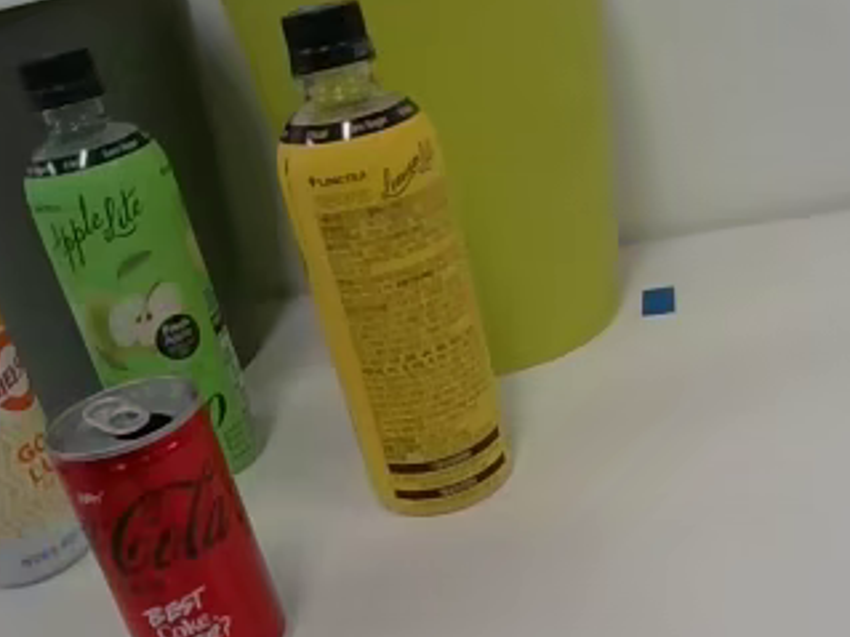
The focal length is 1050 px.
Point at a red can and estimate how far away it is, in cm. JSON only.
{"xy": [169, 534], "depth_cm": 34.2}
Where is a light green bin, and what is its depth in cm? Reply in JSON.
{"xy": [470, 110], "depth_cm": 48.7}
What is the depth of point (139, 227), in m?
0.456
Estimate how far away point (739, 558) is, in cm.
38.6
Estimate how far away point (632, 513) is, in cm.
42.3
